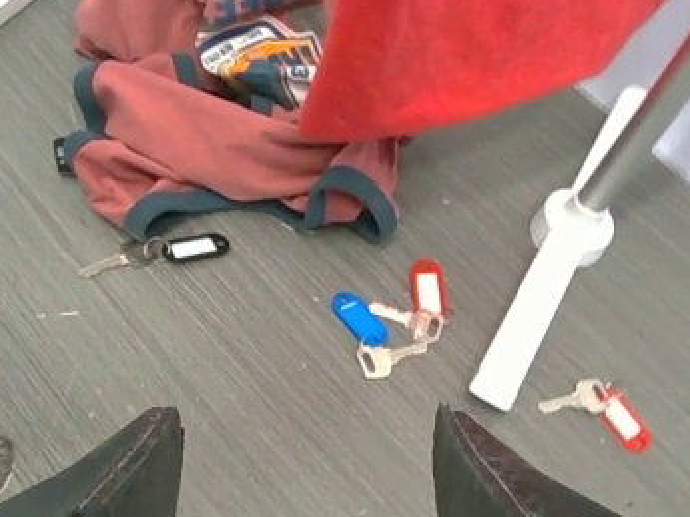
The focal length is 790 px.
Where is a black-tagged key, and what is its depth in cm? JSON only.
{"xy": [192, 248], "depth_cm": 53.6}
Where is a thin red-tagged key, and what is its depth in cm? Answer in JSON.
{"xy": [427, 274], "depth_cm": 55.7}
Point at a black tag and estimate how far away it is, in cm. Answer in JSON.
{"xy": [58, 144], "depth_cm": 56.8}
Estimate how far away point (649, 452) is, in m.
0.521
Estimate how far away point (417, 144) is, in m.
0.638
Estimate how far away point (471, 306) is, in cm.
56.1
